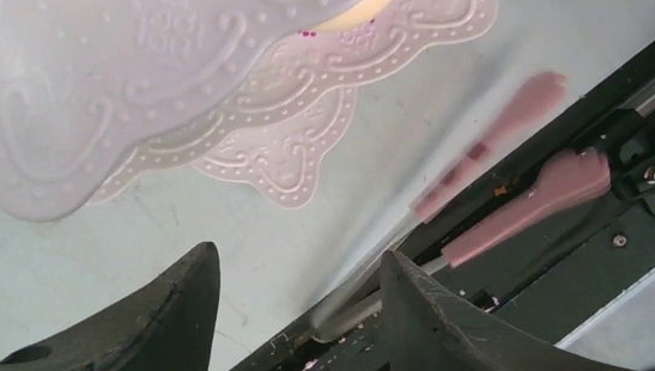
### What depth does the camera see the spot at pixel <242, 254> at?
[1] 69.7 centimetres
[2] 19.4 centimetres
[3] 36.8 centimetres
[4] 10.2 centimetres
[3]

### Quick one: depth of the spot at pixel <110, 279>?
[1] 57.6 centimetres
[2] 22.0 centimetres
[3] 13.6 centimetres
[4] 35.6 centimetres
[4]

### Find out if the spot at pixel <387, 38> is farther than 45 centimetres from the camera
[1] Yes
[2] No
[2]

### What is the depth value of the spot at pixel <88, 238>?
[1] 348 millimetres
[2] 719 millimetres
[1]

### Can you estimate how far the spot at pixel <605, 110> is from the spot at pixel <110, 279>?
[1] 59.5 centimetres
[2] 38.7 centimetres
[2]

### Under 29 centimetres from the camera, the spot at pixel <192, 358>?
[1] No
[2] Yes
[2]

